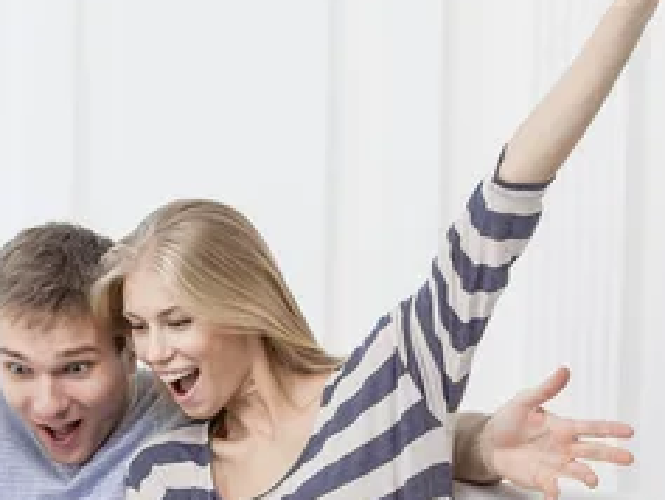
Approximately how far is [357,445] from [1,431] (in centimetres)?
57

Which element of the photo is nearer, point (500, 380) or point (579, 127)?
point (579, 127)

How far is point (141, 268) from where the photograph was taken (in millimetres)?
4546

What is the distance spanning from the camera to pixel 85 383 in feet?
15.3

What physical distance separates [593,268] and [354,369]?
53.2 inches

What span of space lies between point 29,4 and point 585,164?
1426 mm

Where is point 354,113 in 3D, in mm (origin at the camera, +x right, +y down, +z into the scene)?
(32, -196, 6378)

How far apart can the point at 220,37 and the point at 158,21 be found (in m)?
0.18

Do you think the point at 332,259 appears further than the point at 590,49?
Yes

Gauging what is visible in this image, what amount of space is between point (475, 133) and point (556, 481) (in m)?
1.76

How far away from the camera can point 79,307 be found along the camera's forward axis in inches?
183

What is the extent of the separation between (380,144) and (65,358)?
65.8 inches

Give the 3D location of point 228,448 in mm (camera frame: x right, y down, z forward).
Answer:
(-108, 206, 4615)

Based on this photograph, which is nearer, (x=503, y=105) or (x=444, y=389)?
(x=444, y=389)

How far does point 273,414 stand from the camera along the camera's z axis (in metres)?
4.61

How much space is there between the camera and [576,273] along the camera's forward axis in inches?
230

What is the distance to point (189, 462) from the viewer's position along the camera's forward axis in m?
4.57

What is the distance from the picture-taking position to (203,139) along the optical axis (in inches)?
263

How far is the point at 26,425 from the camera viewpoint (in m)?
4.85

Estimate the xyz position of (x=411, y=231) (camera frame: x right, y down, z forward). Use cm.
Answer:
(11, -3, 619)

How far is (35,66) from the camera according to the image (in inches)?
273
